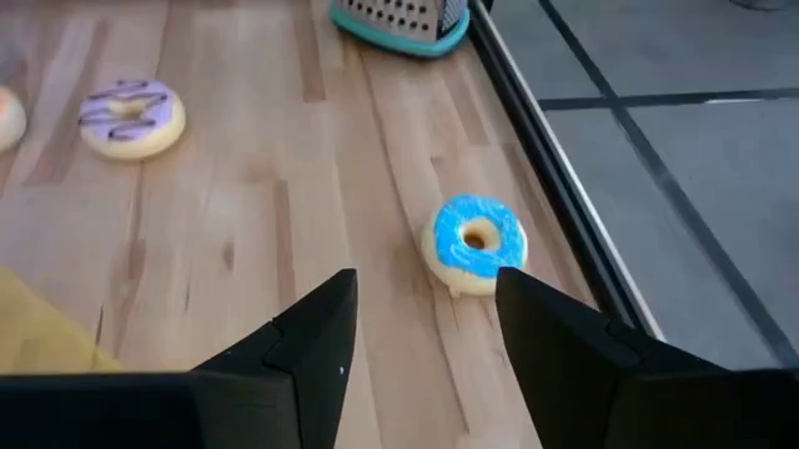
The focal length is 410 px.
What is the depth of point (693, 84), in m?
1.898
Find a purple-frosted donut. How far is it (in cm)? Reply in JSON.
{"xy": [117, 129], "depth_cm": 33.0}
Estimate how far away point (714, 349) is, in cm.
121.9
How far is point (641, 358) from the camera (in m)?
0.061
